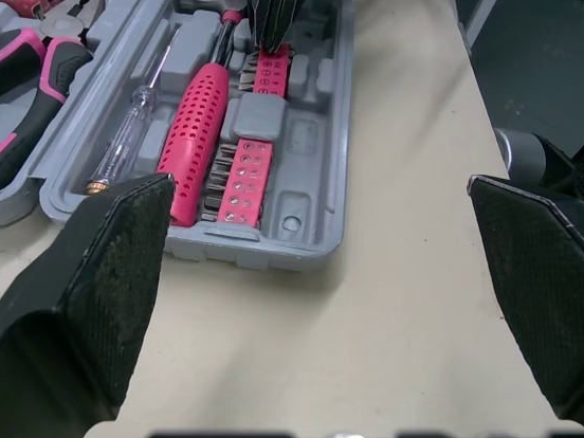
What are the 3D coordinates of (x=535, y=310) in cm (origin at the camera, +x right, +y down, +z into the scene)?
(4.3, 1.6, 7.2)

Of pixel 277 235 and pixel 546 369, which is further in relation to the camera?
pixel 277 235

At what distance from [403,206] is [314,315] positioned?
0.237ft

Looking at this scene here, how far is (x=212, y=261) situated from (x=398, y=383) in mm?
84

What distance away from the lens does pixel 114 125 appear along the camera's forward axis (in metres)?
0.196

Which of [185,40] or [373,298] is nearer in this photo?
[373,298]

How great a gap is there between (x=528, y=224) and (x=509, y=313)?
0.062ft

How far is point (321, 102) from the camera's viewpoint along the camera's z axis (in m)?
0.217

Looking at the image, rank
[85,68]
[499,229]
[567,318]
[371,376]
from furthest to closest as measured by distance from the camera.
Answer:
[85,68], [371,376], [499,229], [567,318]

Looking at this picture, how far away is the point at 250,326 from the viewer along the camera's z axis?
153 millimetres

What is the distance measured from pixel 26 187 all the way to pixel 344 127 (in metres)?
0.137

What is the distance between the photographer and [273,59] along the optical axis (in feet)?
0.728

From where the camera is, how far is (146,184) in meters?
0.086

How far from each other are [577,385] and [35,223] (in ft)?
0.599

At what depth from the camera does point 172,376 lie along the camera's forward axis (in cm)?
14.1

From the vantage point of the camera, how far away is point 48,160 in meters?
0.171

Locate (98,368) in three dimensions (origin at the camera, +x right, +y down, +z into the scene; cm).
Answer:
(-2.9, 2.3, 6.3)

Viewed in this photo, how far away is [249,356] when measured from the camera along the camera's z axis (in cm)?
14.7

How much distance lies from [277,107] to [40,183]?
0.353ft

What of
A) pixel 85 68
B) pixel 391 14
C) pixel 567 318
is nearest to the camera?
pixel 567 318

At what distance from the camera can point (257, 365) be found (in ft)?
0.475

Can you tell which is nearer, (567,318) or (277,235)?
(567,318)

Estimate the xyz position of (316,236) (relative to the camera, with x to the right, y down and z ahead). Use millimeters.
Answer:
(10, 7, 168)
